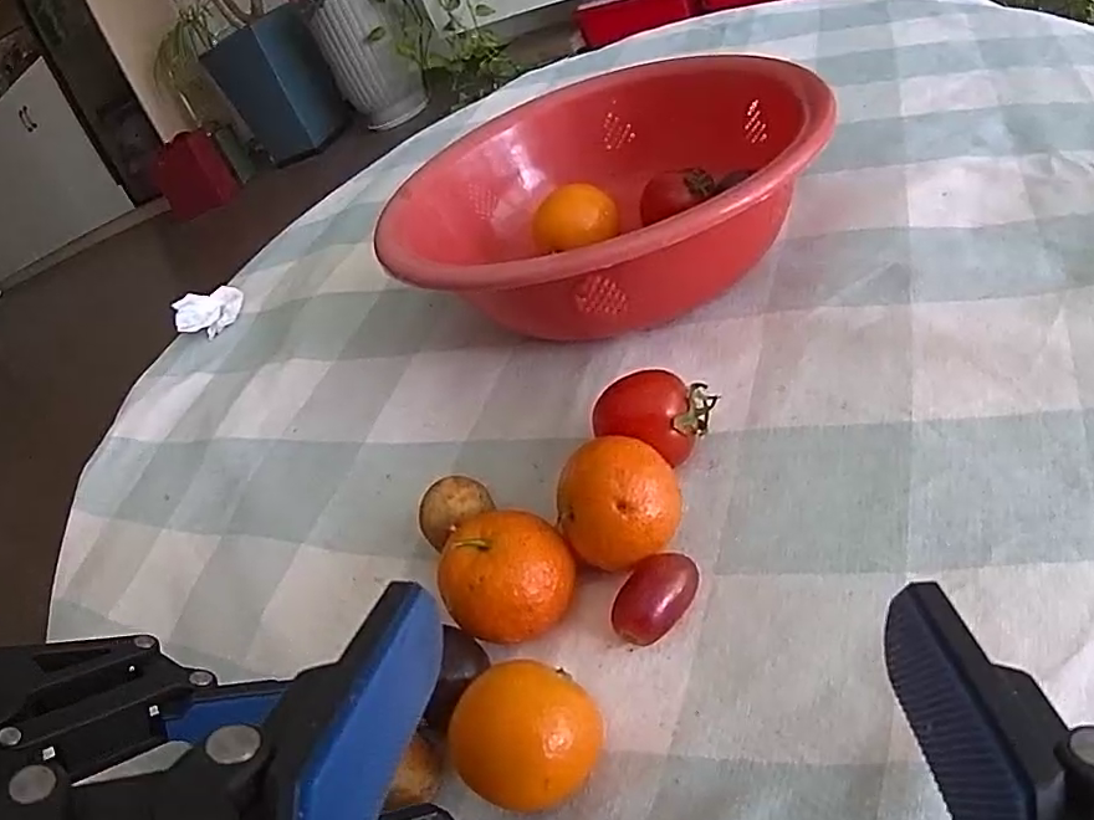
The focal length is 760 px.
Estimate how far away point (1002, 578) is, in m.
0.177
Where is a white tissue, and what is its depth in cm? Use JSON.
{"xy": [216, 309], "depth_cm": 41.9}
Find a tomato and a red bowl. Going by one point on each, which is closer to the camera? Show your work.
Tomato: at (644, 404), depth: about 22.7 cm
Red bowl: at (720, 113), depth: about 34.7 cm
Depths: 22.7 < 34.7
Answer: tomato
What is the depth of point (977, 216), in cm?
28.5
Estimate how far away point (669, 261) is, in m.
0.246
